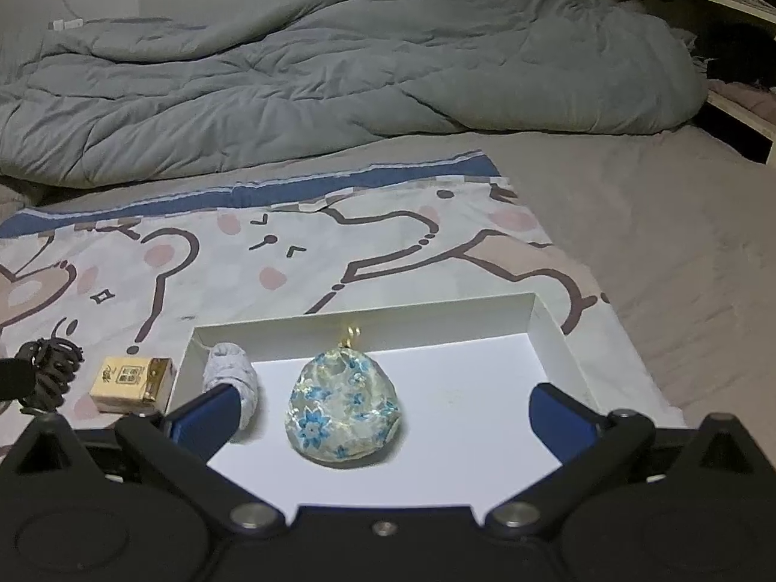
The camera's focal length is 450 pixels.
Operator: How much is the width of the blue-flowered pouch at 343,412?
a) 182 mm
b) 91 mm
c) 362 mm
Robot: b
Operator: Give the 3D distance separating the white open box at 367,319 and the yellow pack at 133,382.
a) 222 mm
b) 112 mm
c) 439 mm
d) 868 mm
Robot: a
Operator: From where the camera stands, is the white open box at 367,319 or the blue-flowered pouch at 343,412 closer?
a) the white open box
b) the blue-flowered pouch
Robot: b
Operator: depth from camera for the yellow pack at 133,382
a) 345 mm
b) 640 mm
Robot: a
